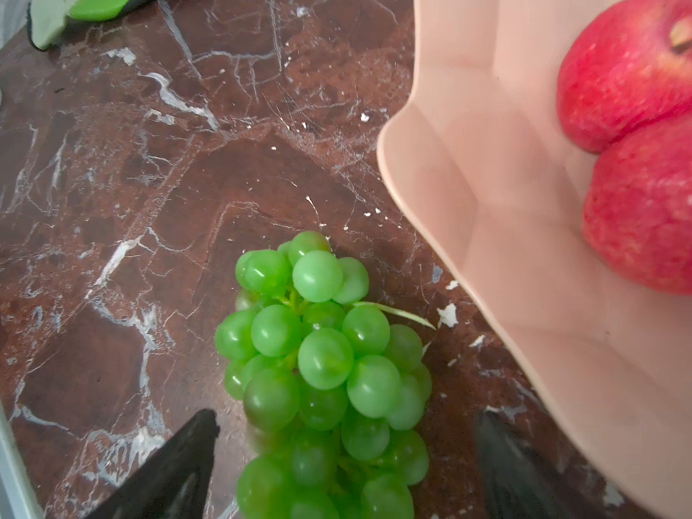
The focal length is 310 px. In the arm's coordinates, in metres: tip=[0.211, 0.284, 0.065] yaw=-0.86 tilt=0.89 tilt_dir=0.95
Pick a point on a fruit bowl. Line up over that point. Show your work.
Fruit bowl: pixel (657, 375)
Spot straight below the gripper: (345, 420)
Gap right in the picture ≈ 0.100 m
Gap up in the picture ≈ 0.012 m
Picture right, in the arm's axes = (cos(yaw), sin(yaw)) = (cos(-0.86), sin(-0.86)) = (0.652, -0.758)
Picture up, in the arm's axes = (-sin(yaw), cos(yaw)) = (0.758, 0.652)
Move = gap right * picture right + gap up * picture up = 0.100 * (0.652, -0.758) + 0.012 * (0.758, 0.652) = (0.074, -0.068) m
Target = tip + move = (0.211, 0.284) + (0.074, -0.068) = (0.285, 0.216) m
Length of the move = sqrt(0.074^2 + (-0.068)^2) = 0.100 m
Already lined up (within 0.02 m)? 0.100 >= 0.02, so no
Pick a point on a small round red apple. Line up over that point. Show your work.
Small round red apple: pixel (684, 206)
Spot straight below the gripper: (345, 420)
Gap right in the picture ≈ 0.110 m
Gap up in the picture ≈ 0.057 m
Picture right, in the arm's axes = (cos(yaw), sin(yaw)) = (cos(-0.86), sin(-0.86)) = (0.652, -0.758)
Picture up, in the arm's axes = (-sin(yaw), cos(yaw)) = (0.758, 0.652)
Move = gap right * picture right + gap up * picture up = 0.110 * (0.652, -0.758) + 0.057 * (0.758, 0.652) = (0.115, -0.046) m
Target = tip + move = (0.211, 0.284) + (0.115, -0.046) = (0.326, 0.238) m
Length of the move = sqrt(0.115^2 + (-0.046)^2) = 0.124 m
Already lined up (within 0.02 m)? 0.124 >= 0.02, so no
